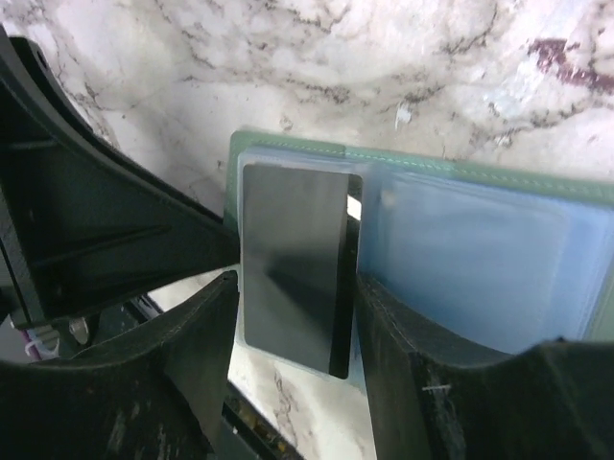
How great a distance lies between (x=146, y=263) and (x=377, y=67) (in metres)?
0.119

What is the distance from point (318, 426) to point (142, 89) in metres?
0.210

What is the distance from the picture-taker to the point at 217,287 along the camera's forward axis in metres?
0.127

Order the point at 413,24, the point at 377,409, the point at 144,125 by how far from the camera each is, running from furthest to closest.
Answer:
the point at 144,125, the point at 413,24, the point at 377,409

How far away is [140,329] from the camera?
0.093 metres

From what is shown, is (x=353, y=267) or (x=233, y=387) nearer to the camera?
(x=353, y=267)

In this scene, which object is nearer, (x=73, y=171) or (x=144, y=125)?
(x=73, y=171)

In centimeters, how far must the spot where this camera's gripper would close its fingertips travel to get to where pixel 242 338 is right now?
6.3

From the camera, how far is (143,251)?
0.152 m

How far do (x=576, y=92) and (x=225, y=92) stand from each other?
0.142 meters

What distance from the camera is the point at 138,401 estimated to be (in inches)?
2.56

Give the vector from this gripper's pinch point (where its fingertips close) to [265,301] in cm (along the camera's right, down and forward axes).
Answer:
(-1.5, 1.2, 2.4)

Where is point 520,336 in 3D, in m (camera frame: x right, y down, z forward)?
(0.070, 0.035, 0.124)

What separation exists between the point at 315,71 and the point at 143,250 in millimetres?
101

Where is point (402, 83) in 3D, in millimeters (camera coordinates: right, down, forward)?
(33, -53, 134)

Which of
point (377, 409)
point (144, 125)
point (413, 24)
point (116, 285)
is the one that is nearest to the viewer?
point (377, 409)

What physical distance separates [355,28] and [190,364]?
12.8cm

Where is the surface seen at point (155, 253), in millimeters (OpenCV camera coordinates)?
(-64, 9, 155)

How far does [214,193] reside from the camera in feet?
0.654

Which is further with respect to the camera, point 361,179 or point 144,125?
point 144,125

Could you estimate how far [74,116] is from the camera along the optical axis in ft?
0.512

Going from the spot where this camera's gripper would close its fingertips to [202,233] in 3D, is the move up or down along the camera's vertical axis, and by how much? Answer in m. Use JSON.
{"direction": "up", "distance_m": 0.019}

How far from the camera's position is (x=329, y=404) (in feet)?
0.602

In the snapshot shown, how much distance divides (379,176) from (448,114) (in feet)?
0.103

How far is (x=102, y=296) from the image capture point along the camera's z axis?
14.6 centimetres

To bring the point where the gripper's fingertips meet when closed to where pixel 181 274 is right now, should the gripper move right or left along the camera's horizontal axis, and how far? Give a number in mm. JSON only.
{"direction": "left", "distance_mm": 49}

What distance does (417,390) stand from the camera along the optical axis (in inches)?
2.44
